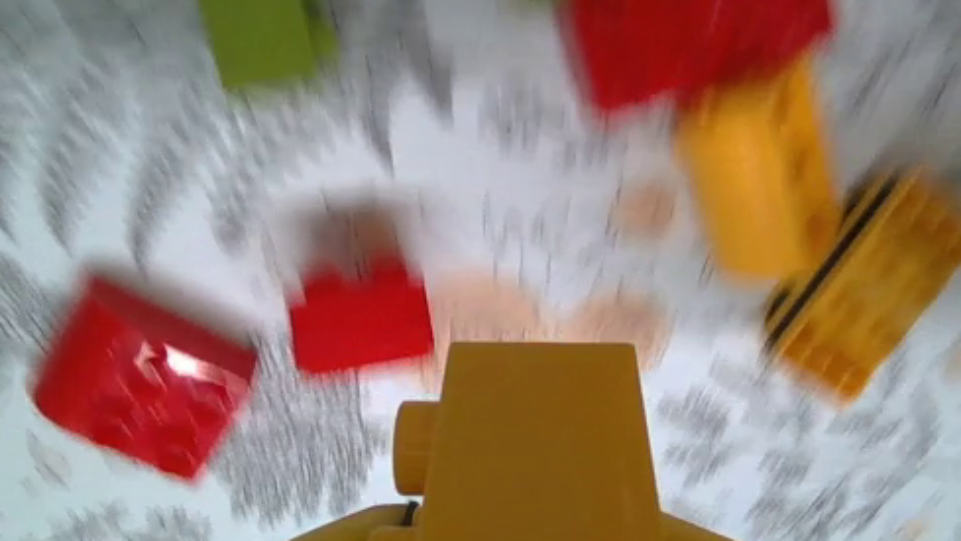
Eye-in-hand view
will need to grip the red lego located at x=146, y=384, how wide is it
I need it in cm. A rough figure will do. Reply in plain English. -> Somewhere near 5 centimeters.
